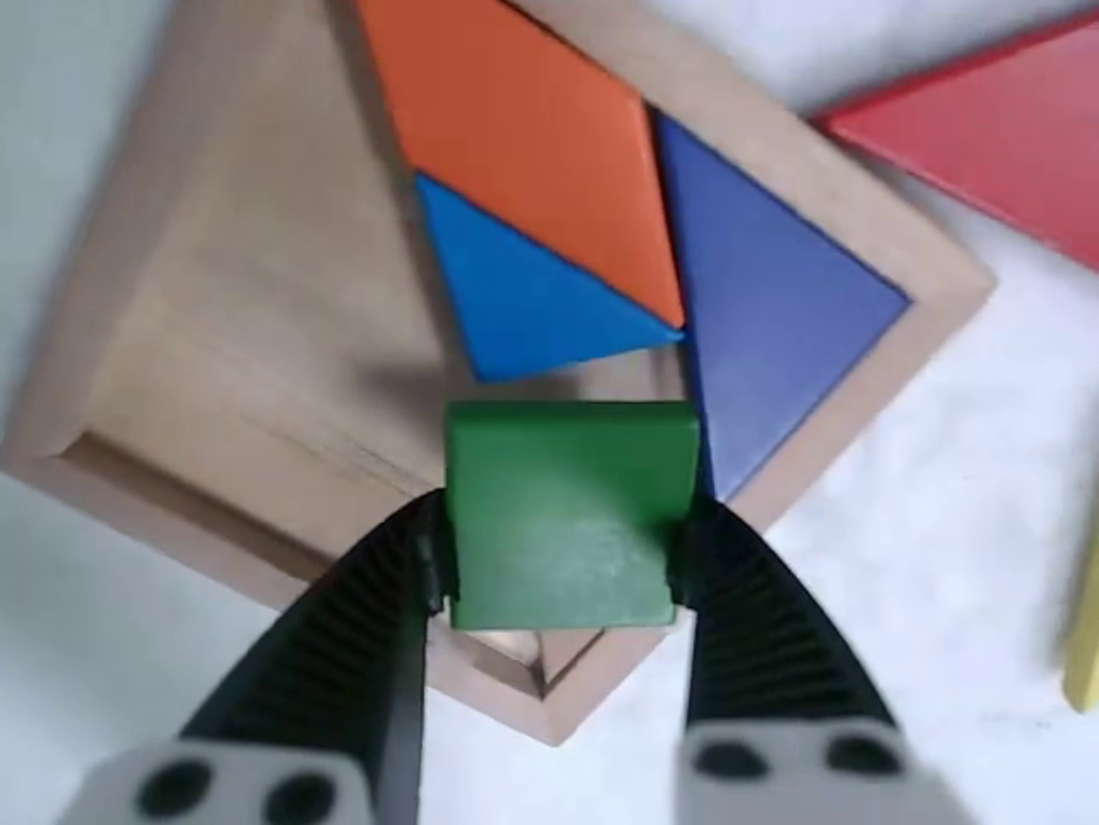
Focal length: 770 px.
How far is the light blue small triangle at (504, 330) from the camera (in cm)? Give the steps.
Physical size: about 2.3 cm
Edges: (477, 376), (550, 253)
Apparent size = sqrt((550 - 477)^2 + (376 - 253)^2) = 143 px
Distance = focal length * physical size / apparent size = 770 * 2.3 / 143 = 12.4 cm
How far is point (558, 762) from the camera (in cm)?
17.5
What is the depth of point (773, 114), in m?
0.109
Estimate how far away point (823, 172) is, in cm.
11.2
